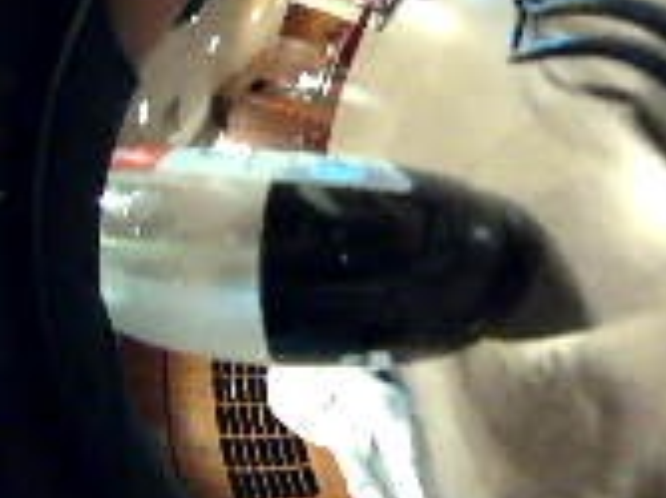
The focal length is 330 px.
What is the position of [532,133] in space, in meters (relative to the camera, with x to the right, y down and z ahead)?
(0.062, -0.038, 0.088)

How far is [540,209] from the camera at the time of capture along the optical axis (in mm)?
83

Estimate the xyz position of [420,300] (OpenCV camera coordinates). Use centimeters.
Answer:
(2.0, 1.2, 7.8)

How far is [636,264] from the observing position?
4.9cm

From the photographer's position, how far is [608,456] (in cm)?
5.4

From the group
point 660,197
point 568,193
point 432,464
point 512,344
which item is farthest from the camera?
point 432,464

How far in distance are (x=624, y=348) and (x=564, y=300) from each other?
0.023 metres

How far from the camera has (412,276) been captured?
0.076 meters

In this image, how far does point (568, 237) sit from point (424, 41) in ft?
0.685

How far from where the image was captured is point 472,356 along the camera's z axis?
0.118m

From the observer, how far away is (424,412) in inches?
6.45

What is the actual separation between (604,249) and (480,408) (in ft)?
0.275

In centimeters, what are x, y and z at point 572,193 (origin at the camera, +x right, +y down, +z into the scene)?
(6.3, -1.5, 7.0)

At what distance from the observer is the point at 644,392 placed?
46 mm

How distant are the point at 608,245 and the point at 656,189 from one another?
1.9 cm

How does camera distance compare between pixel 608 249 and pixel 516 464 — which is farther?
pixel 516 464

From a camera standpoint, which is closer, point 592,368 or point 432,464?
point 592,368

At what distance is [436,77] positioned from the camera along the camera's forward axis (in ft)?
0.576

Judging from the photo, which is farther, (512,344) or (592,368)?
(512,344)

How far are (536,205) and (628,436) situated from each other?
7.3 cm

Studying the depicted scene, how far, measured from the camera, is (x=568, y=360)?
0.230 feet

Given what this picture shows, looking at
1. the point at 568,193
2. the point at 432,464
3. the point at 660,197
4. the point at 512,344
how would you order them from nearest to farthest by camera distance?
the point at 660,197, the point at 568,193, the point at 512,344, the point at 432,464

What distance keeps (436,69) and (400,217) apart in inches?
5.88
